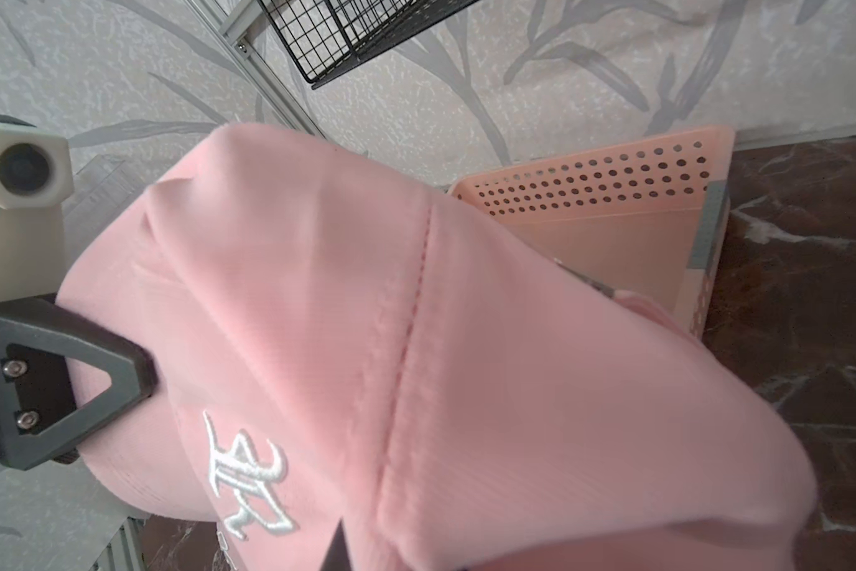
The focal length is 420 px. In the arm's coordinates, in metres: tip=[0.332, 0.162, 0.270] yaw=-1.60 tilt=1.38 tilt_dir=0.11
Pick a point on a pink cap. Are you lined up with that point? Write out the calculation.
Pink cap: pixel (406, 385)
Going straight down, the gripper lands: below the image
Error right in the image ≈ 0.024 m
Error up in the image ≈ 0.007 m
Image right, in the arm's axes = (cos(yaw), sin(yaw)) = (cos(-1.60), sin(-1.60)) = (-0.029, -1.000)
Image up, in the arm's axes = (-sin(yaw), cos(yaw)) = (1.000, -0.029)
Move = error right × image right + error up × image up = 0.024 × (-0.029, -1.000) + 0.007 × (1.000, -0.029) = (0.006, -0.024) m
Target = tip + move = (0.332, 0.162) + (0.006, -0.024) = (0.338, 0.138) m
Length of the move = √(0.006² + (-0.024)²) = 0.025 m
Lined up (within 0.02 m)? 0.025 ≥ 0.02, so no
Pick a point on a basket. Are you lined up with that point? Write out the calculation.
Basket: pixel (622, 209)
Going straight down, the gripper lands: below the image
Error right in the image ≈ 0.120 m
Error up in the image ≈ 0.353 m
Image right, in the arm's axes = (cos(yaw), sin(yaw)) = (cos(-1.60), sin(-1.60)) = (-0.029, -1.000)
Image up, in the arm's axes = (-sin(yaw), cos(yaw)) = (1.000, -0.029)
Move = error right × image right + error up × image up = 0.120 × (-0.029, -1.000) + 0.353 × (1.000, -0.029) = (0.350, -0.130) m
Target = tip + move = (0.332, 0.162) + (0.350, -0.130) = (0.682, 0.032) m
Length of the move = √(0.350² + (-0.130)²) = 0.373 m
Lined up (within 0.02 m)? 0.373 ≥ 0.02, so no
